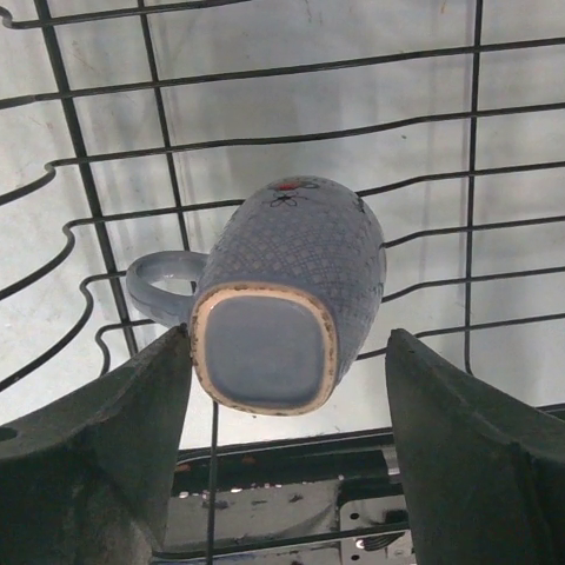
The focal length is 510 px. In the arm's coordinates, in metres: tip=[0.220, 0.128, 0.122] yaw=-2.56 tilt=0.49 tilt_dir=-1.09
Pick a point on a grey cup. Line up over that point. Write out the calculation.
Grey cup: pixel (280, 308)
Spot straight below the gripper: (288, 340)
Error right in the picture ≈ -0.003 m
Error up in the picture ≈ 0.016 m
Picture right, in the arm's axes = (cos(yaw), sin(yaw)) = (cos(-2.56), sin(-2.56)) = (-0.836, -0.549)
Picture up, in the arm's axes = (-sin(yaw), cos(yaw)) = (0.549, -0.836)
Move = error right × picture right + error up × picture up = -0.003 × (-0.836, -0.549) + 0.016 × (0.549, -0.836) = (0.011, -0.012) m
Target = tip + move = (0.220, 0.128) + (0.011, -0.012) = (0.231, 0.116) m
Distance to move = √(0.011² + (-0.012)²) = 0.016 m
Lined up before the move (within 0.02 m)? 0.016 < 0.02, so yes
